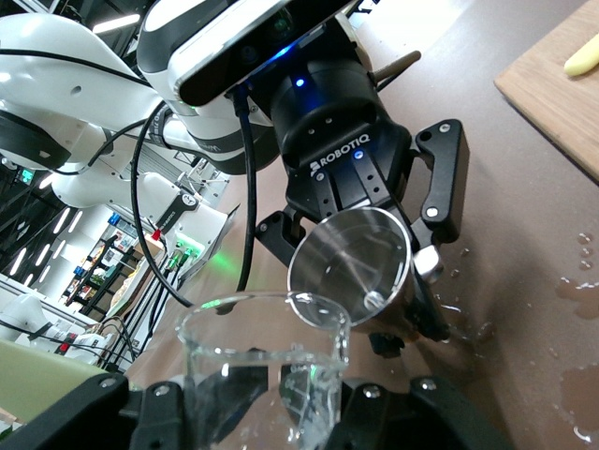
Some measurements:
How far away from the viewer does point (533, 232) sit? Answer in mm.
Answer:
Its depth is about 221 mm.
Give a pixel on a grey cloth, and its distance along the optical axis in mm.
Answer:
This image doesn't seem to have a grey cloth in it.
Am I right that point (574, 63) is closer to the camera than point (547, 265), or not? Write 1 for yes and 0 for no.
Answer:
0
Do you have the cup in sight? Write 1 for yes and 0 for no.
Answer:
1
